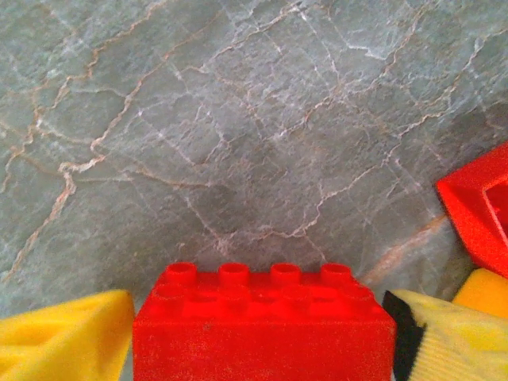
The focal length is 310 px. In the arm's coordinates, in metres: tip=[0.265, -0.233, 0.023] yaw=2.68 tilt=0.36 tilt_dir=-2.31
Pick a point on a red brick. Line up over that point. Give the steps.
Red brick: at (261, 326)
Spot straight below the gripper: (254, 306)
Gap right in the picture: about 0.000 m
Gap up in the picture: about 0.006 m, ignoring height (the point only appears below the landing spot because of the viewpoint)
Picture right, in the arm's axes = (cos(yaw), sin(yaw)) = (cos(2.68), sin(2.68)) = (-0.895, 0.445)
Picture up, in the arm's axes = (-sin(yaw), cos(yaw)) = (-0.445, -0.895)
Move = gap right * picture right + gap up * picture up = 0.000 * (-0.895, 0.445) + 0.006 * (-0.445, -0.895) = (-0.003, -0.005) m
Goal = tip + move = (0.265, -0.233) + (-0.003, -0.005) = (0.262, -0.238) m
Distance to move = sqrt((-0.003)^2 + (-0.005)^2) = 0.006 m
Lined up to begin with (within 0.02 m)? 0.006 < 0.02, so yes
